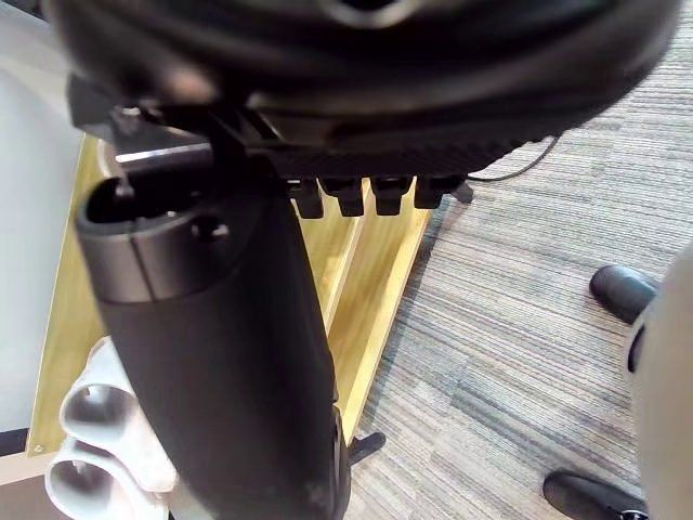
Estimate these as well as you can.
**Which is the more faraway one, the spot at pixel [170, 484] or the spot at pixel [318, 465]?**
the spot at pixel [170, 484]

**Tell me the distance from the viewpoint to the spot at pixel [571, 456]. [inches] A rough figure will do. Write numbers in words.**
nineteen inches

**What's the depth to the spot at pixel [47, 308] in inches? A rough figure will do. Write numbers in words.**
fifteen inches

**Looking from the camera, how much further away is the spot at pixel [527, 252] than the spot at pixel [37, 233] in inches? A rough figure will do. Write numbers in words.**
seven inches

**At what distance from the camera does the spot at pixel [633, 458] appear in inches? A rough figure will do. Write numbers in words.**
eighteen inches

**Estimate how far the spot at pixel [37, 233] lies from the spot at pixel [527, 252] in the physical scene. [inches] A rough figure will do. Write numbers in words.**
twenty-seven inches

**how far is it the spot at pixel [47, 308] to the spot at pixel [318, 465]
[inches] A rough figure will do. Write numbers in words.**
nineteen inches

